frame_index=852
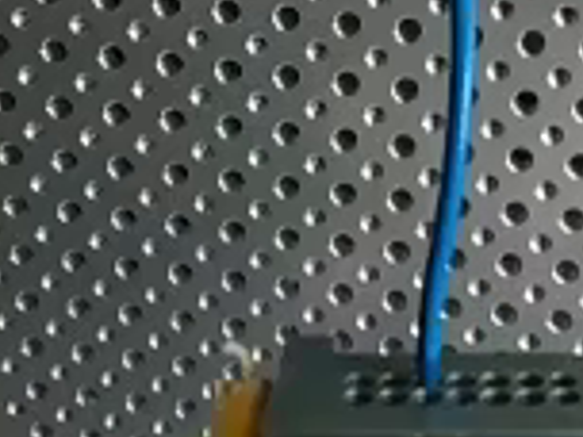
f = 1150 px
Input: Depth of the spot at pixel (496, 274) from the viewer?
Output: Somewhere near 40 centimetres.
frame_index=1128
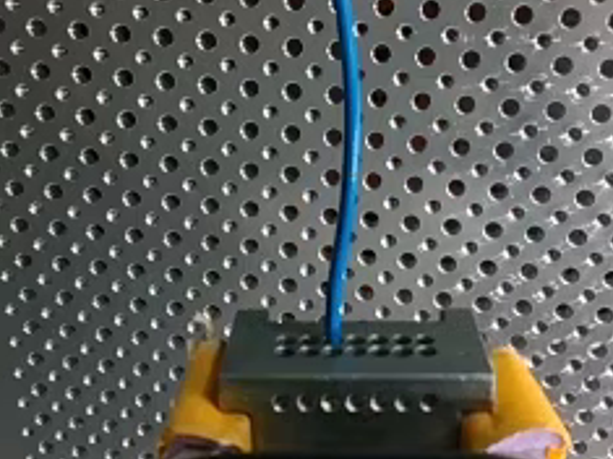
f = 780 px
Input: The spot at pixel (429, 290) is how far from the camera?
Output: It's 39 centimetres away.
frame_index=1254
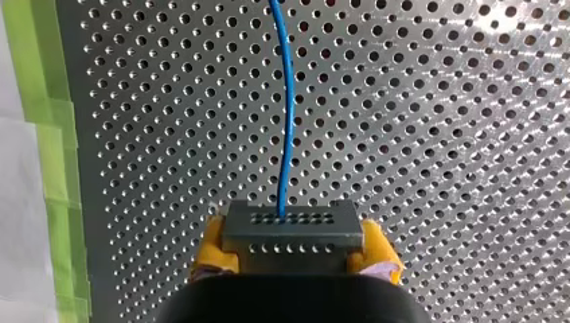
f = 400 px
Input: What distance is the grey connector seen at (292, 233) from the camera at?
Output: I'd say 13 centimetres.
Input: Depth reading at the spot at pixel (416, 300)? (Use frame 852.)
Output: Close to 41 centimetres.
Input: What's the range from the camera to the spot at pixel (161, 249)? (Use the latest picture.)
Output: Close to 44 centimetres.
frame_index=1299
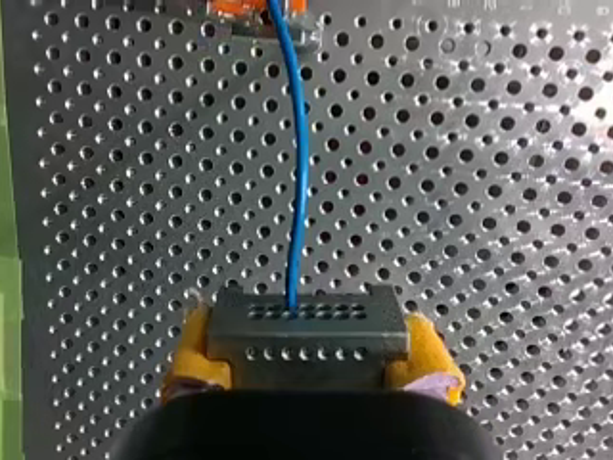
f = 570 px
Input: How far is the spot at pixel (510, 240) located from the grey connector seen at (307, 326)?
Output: Estimated: 26 centimetres.
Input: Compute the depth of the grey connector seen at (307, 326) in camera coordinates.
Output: Around 13 centimetres.
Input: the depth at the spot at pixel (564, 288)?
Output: It's roughly 36 centimetres from the lens.
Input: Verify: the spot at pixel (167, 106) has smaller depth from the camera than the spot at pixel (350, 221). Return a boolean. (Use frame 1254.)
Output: false
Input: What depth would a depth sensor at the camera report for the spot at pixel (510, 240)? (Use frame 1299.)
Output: Roughly 36 centimetres.
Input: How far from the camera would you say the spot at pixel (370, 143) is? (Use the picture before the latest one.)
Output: Around 37 centimetres.
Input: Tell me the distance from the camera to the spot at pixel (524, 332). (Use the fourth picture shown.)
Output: It's roughly 37 centimetres from the lens.
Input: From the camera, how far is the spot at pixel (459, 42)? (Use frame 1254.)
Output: Roughly 33 centimetres from the viewpoint.
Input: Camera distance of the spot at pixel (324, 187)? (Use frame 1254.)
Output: 39 centimetres, roughly.
